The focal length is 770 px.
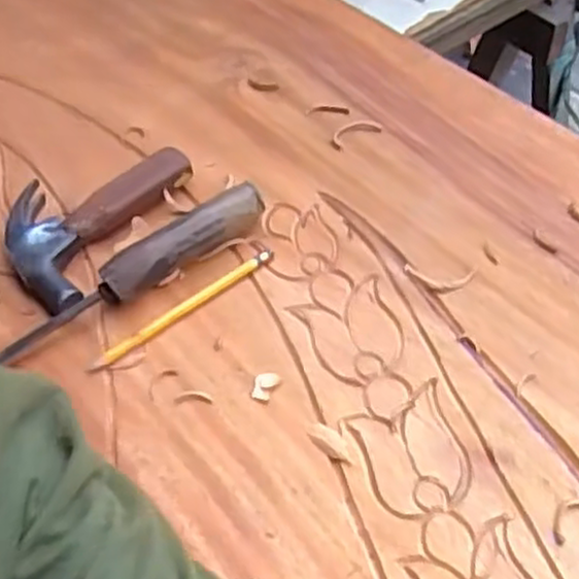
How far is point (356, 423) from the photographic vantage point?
47.6cm

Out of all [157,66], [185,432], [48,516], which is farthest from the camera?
[157,66]

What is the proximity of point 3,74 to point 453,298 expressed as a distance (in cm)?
46.5

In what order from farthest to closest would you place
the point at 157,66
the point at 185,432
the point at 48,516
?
the point at 157,66
the point at 185,432
the point at 48,516

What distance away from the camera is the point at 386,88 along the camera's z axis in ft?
2.135

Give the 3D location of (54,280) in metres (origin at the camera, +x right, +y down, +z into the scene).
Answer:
(-0.159, -0.007, 0.533)

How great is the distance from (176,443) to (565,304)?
0.270 meters

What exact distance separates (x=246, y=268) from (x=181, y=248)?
0.158ft

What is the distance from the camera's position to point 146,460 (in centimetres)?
47.0

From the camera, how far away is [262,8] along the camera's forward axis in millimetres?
737

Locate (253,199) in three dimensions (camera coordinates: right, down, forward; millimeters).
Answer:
(-25, -65, 551)

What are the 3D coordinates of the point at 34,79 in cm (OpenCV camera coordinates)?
(-23.0, -19.1, 69.8)

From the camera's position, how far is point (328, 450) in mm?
467

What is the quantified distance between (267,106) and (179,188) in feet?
0.383

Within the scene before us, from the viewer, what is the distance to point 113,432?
0.484 m

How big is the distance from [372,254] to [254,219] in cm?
8.9

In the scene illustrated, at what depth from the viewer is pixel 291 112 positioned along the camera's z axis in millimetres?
644

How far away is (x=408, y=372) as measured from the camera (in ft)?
1.620

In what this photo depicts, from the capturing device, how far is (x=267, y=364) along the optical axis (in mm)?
503

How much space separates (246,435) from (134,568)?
15.1cm

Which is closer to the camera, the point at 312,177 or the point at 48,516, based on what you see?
the point at 48,516

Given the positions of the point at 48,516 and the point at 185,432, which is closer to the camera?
the point at 48,516
